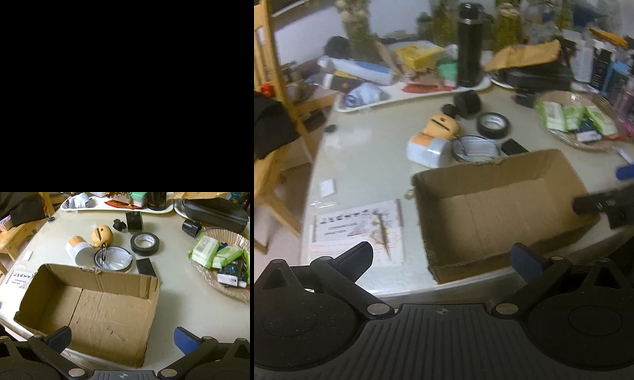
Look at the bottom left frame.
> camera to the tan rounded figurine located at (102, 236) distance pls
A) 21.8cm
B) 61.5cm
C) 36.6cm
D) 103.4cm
C)
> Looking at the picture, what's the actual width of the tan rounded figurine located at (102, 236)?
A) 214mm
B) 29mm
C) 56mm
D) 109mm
C)
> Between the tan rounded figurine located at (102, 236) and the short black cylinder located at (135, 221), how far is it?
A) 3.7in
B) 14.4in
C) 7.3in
A)
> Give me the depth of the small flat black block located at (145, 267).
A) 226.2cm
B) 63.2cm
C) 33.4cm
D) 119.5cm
C)
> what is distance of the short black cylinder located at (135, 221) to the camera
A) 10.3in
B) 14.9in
B)
